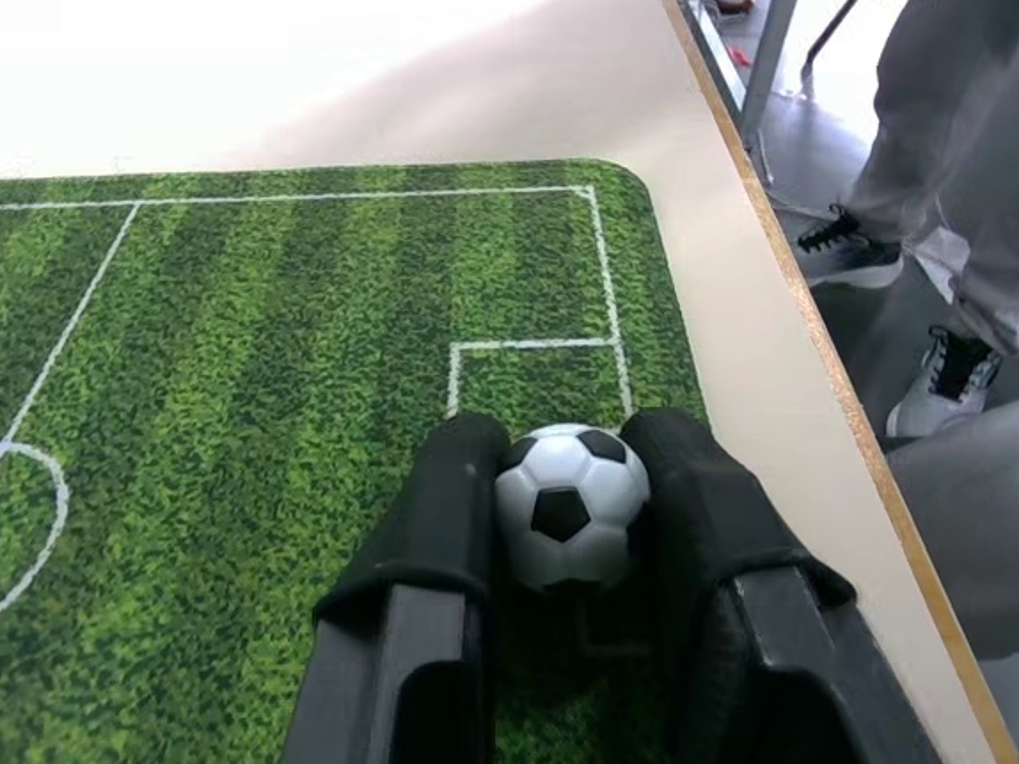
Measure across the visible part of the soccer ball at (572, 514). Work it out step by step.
Physical size: about 1.9 cm
Edge pixels: (572, 425), (572, 583)
Size in the image = 583 - 425 = 158 px
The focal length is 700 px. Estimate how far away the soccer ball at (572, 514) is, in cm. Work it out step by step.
Distance = focal length * physical size / size in the image = 700 * 1.9 / 158 = 8.4 cm
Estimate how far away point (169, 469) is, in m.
0.112
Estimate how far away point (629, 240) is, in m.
0.143
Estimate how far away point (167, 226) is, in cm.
15.7
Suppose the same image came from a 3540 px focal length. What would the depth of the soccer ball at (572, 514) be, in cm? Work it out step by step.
Distance = focal length * physical size / size in the image = 3540 * 1.9 / 158 = 42.6 cm
